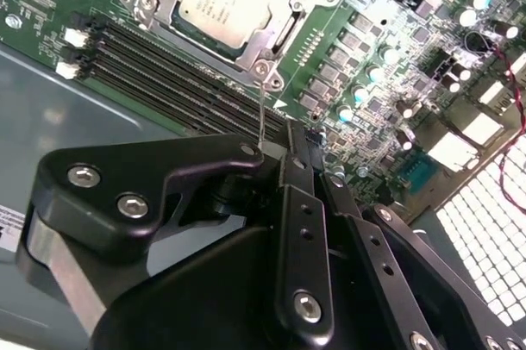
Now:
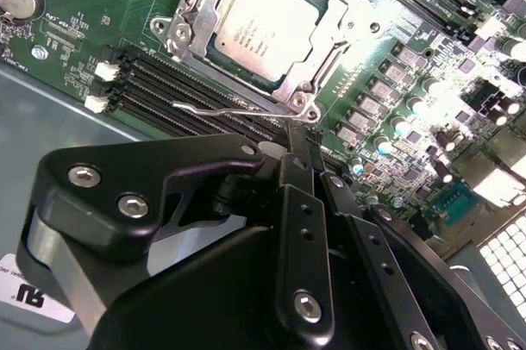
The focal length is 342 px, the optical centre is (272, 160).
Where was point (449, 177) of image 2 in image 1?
[408, 144]
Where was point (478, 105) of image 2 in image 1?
[432, 72]
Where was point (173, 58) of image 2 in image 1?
[140, 26]
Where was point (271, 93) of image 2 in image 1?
[234, 61]
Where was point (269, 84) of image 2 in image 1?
[233, 53]
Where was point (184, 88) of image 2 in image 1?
[153, 56]
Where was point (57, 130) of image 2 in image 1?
[32, 98]
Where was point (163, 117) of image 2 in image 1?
[134, 86]
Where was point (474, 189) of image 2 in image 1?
[429, 153]
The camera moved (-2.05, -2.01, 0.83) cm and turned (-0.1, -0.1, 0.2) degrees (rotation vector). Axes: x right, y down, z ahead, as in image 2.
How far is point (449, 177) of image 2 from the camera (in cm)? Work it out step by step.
Match in image 1: (408, 144)
Lens distortion: small
Corrected for the turn = (408, 144) rotated by (0.1, 0.1, -0.2) degrees = (409, 143)
Shift in x = 409 - 449 = -40 px
Pixels from centre = 409 - 272 = 137 px
Depth = (focal length · move right - pixels from centre · move ahead) / shift = (342 · (-2.05) - 137 · 0.83) / (-40) = (-701.1 - 113.71) / (-40) = -814.81 / (-40) = 20.4 cm
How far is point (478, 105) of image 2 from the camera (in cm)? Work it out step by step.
Match in image 1: (432, 72)
Lens distortion: small
Corrected for the turn = (432, 72) rotated by (0.1, 0.1, -0.2) degrees = (432, 71)
Shift in x = 432 - 478 = -46 px
Pixels from centre = 432 - 272 = 160 px
Depth = (focal length · move right - pixels from centre · move ahead) / shift = (342 · (-2.05) - 160 · 0.83) / (-46) = (-701.1 - 132.8) / (-46) = -833.9 / (-46) = 18.1 cm
